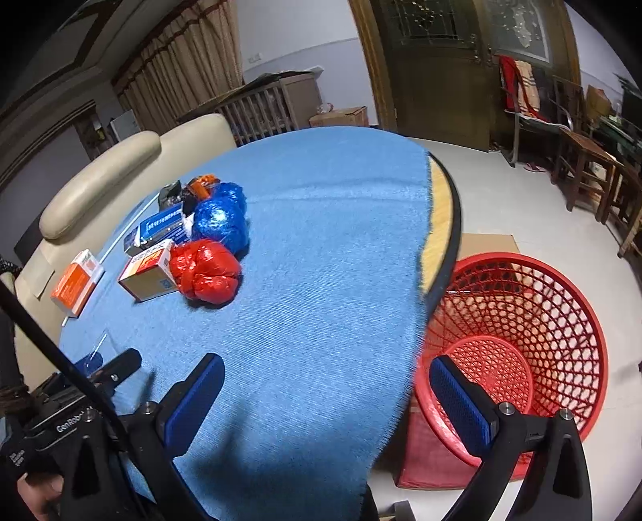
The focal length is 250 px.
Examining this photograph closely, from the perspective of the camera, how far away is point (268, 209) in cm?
31.8

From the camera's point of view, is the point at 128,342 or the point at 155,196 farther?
the point at 155,196

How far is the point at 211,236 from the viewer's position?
222 millimetres

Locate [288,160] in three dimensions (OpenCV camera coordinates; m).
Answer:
(-0.073, -0.241, 0.444)

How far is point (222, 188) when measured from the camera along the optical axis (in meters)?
0.258

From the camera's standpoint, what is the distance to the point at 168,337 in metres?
0.207

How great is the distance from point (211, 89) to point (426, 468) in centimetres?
358.2

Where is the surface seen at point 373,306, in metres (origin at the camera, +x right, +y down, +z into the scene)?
(0.036, 0.018, 0.179)

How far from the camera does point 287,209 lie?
0.302 metres

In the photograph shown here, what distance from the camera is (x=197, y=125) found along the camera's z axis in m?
0.753

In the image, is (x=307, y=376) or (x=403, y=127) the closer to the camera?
(x=307, y=376)

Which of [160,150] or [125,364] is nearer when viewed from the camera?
[125,364]

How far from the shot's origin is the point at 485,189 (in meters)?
1.272

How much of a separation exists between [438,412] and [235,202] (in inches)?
11.08

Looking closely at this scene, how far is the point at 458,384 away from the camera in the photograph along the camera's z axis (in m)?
0.080

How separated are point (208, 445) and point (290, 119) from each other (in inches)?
87.95

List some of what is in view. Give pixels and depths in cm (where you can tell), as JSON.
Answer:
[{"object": "red mesh basket", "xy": [562, 320]}, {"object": "round table", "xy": [441, 209], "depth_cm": 23.8}]

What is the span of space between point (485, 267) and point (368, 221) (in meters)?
0.150
